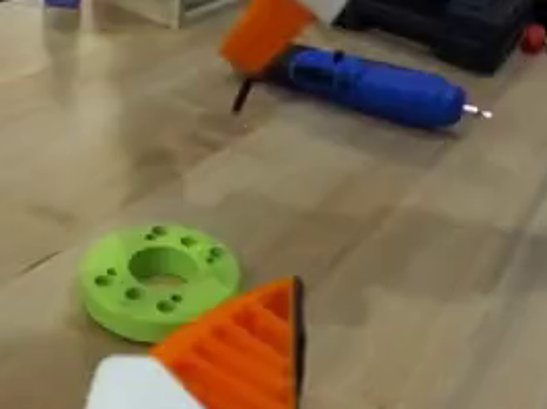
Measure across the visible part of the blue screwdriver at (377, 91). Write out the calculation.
Real span ≈ 4.5 cm
Opposite edges: (372, 116), (384, 64)
Apparent span = √((384 − 372)² + (116 − 64)²) = 53 px
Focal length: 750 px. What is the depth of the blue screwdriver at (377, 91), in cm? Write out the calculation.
Depth = focal length × real span ÷ apparent span = 750 × 4.5 ÷ 53 = 63.7 cm
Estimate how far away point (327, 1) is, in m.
0.292
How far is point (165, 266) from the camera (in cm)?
43.6
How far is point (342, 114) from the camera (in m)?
0.661
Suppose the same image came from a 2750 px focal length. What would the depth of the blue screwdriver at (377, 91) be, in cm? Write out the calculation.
Depth = focal length × real span ÷ apparent span = 2750 × 4.5 ÷ 53 = 233.5 cm
